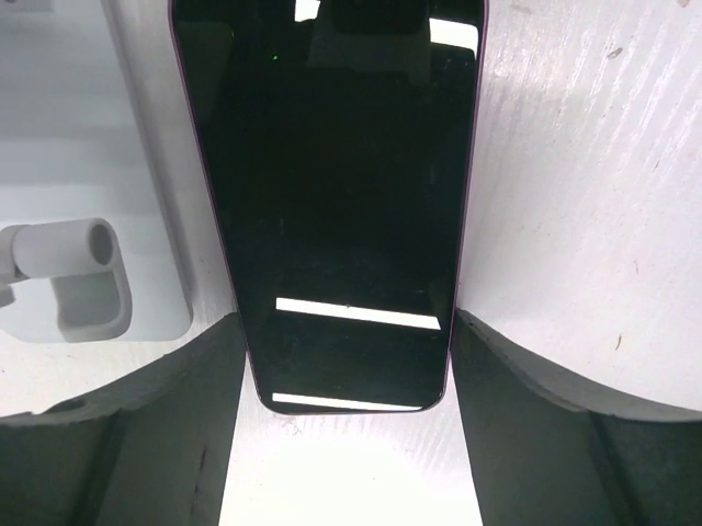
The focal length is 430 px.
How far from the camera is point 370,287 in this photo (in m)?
0.126

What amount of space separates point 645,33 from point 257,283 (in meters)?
0.119

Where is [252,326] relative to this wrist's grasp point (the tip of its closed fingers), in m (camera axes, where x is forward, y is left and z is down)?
(-0.023, 0.028, -0.001)

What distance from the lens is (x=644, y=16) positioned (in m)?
0.101

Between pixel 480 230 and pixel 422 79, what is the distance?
0.052 meters

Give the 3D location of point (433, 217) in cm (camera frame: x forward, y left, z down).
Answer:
(11.5, -2.2, -1.4)

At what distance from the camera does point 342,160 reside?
10.6cm

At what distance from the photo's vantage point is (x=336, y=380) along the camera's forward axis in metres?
0.148

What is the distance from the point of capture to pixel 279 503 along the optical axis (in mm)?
212

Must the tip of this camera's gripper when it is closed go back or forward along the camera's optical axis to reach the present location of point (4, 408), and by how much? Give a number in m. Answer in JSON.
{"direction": "forward", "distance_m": 0.025}

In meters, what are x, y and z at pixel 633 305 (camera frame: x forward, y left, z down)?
(0.146, -0.097, 0.013)

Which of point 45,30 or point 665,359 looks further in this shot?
point 665,359

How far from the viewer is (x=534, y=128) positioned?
11.4 cm

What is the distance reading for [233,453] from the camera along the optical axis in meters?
0.104

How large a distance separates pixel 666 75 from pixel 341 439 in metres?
0.168

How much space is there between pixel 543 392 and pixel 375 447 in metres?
0.125

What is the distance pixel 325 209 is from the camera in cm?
11.3

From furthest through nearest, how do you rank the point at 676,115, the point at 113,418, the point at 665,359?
the point at 665,359, the point at 676,115, the point at 113,418

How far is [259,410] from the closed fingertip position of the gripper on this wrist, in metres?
0.059

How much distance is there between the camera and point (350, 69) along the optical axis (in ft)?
0.310

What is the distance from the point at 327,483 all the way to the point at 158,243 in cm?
13.9

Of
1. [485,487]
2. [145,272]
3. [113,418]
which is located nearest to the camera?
[113,418]

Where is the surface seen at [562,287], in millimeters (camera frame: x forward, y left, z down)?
(142, -70, 6)

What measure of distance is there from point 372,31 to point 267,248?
61mm

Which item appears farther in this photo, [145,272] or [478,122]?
[145,272]

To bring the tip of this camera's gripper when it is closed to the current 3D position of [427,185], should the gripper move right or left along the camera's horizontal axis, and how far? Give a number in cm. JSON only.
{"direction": "right", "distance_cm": 2.1}

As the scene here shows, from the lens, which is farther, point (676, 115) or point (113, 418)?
point (676, 115)
